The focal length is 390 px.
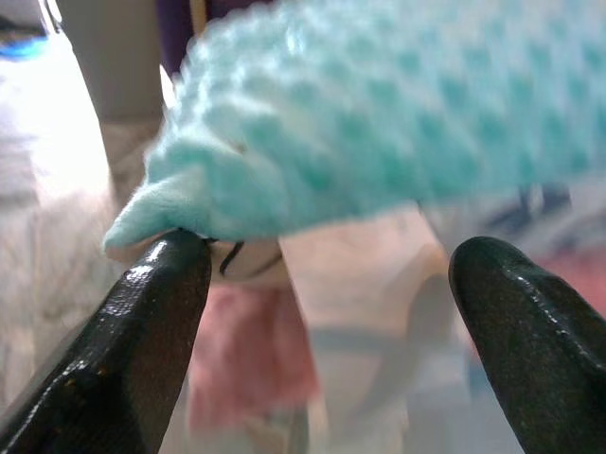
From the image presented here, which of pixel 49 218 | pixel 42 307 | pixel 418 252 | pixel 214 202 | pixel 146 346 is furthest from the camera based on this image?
pixel 49 218

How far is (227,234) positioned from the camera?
0.293 feet

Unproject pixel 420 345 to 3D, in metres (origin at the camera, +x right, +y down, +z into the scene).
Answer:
(0.034, 0.036, 0.114)

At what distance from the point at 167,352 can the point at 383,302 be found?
0.196ft

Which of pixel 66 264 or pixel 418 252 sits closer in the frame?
pixel 418 252

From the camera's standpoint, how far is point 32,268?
717 millimetres

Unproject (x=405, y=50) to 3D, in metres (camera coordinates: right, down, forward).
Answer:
(0.030, -0.054, 0.119)

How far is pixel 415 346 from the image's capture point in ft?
0.373

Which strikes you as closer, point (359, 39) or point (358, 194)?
point (358, 194)

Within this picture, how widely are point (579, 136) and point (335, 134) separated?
0.085 m

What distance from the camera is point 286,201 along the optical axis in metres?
0.093

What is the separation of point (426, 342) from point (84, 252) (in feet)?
2.633

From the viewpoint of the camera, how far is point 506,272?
0.080 metres

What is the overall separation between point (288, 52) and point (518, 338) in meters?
0.110

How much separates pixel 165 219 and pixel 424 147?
0.232 feet

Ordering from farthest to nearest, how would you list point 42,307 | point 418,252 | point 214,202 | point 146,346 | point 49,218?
point 49,218, point 42,307, point 418,252, point 214,202, point 146,346

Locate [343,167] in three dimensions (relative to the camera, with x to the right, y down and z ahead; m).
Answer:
(0.009, -0.015, 0.100)

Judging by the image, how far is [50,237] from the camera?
0.784 meters

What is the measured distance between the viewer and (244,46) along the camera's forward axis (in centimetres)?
14.7

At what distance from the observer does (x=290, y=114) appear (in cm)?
10.1

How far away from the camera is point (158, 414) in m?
0.071

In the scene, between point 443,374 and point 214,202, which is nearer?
point 214,202

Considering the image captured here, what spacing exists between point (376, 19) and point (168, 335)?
0.395 feet
